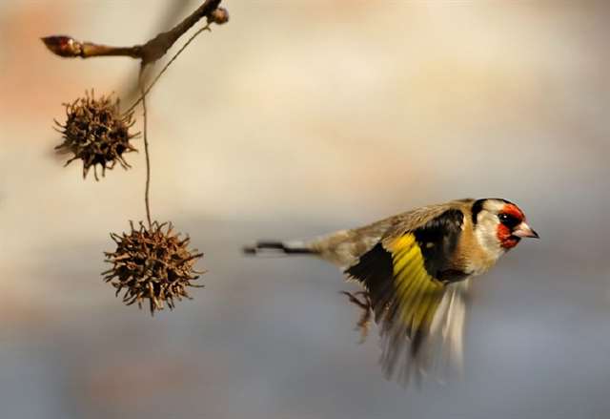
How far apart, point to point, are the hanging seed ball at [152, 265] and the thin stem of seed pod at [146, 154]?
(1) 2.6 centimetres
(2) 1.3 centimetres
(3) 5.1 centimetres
(3) 5.1 centimetres
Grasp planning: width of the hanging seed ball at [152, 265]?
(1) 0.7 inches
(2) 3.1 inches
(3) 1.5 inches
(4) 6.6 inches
(3) 1.5 inches
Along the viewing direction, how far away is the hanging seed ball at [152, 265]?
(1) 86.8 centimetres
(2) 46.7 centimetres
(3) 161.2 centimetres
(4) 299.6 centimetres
(2) 46.7 centimetres
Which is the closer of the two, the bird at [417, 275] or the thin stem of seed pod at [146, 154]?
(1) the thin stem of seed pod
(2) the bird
(1) the thin stem of seed pod
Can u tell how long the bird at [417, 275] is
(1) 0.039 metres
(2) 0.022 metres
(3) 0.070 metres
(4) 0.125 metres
(4) 0.125 metres
